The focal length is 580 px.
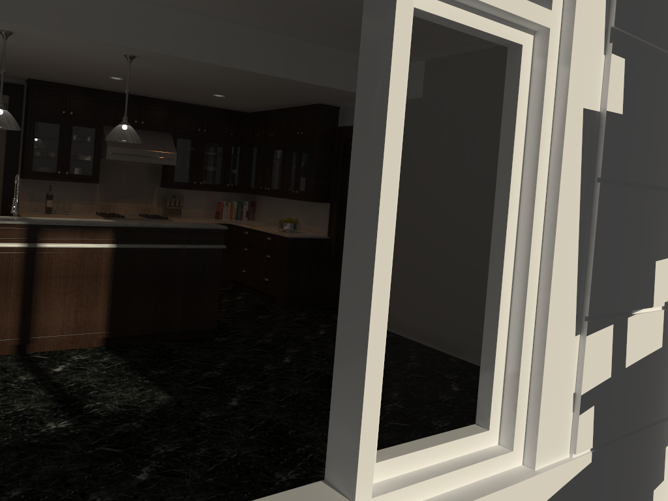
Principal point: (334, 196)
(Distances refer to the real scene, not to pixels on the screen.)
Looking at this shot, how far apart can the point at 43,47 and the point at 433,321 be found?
4533 mm

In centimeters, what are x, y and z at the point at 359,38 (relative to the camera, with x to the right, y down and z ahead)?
(25, -152, 555)

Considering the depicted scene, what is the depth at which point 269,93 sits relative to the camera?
6.80 metres

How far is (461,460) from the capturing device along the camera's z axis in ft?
6.54

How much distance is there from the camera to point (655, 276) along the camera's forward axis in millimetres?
2535

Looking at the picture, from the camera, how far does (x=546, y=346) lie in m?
2.09

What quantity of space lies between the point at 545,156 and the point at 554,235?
0.29 m

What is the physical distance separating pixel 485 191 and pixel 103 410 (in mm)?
3668

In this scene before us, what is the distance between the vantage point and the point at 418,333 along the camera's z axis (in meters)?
6.05

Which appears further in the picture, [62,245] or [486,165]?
[486,165]

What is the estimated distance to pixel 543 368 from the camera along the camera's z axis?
2.09 meters

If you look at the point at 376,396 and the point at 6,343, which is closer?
the point at 376,396

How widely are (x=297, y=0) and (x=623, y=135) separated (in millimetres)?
2977

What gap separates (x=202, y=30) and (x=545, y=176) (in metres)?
3.95

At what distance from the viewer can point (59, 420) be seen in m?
3.51

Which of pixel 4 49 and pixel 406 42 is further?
pixel 4 49

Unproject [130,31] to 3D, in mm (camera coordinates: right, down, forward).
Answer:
(-1716, -1388, 4863)

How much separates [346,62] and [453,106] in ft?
4.04

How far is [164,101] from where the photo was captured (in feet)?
26.7

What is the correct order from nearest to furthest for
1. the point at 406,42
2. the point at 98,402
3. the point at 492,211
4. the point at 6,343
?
the point at 406,42 < the point at 98,402 < the point at 6,343 < the point at 492,211

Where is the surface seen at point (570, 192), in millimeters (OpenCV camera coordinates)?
(872, -12, 2125)

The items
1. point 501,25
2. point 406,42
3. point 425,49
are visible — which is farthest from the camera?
point 425,49

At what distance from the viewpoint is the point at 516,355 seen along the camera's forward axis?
211 cm
